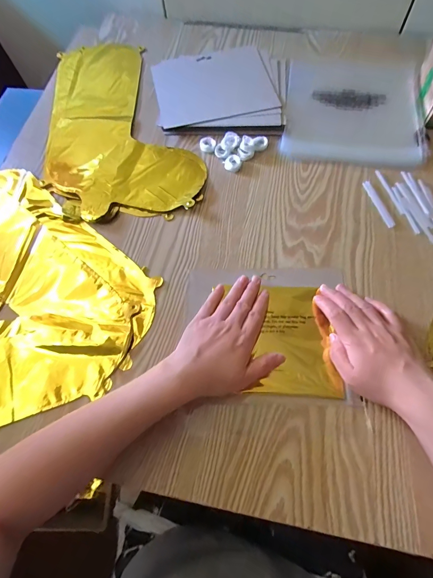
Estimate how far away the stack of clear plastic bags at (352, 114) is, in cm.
50.7
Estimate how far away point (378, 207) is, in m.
0.429
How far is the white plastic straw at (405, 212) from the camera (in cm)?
42.5
